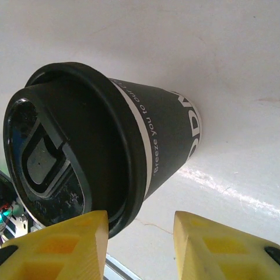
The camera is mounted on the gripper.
Looking through the camera, the round black lid at [63, 151] is about 8.9 cm away.
In the wrist camera view, aligning the jaws with the round black lid at [63, 151] takes a move of 3.0 cm to the left and 2.8 cm up.
